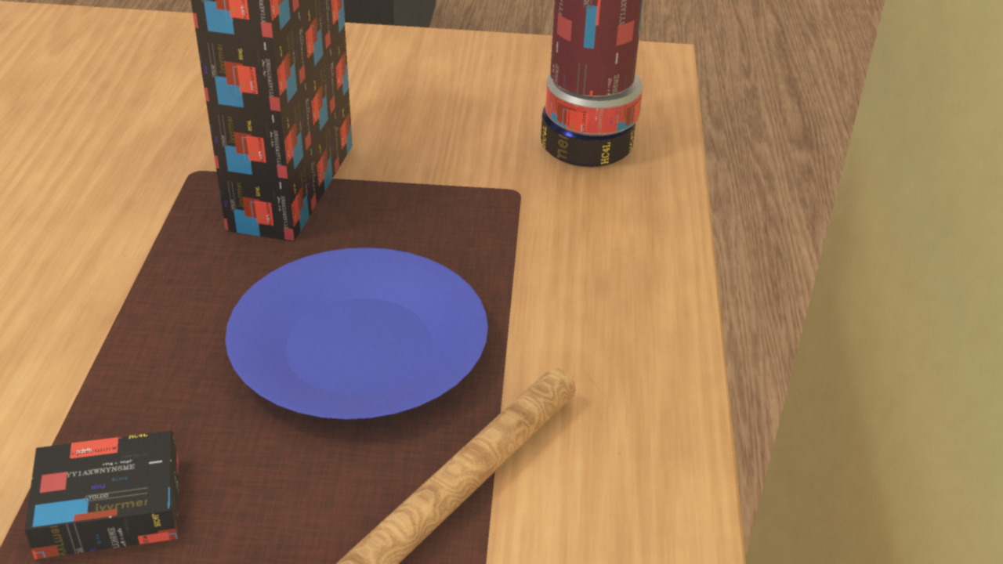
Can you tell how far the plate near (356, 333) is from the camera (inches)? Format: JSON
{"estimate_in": 33.5}
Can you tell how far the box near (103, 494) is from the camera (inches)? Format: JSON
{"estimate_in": 27.3}
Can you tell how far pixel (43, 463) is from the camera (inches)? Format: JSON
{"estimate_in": 28.0}
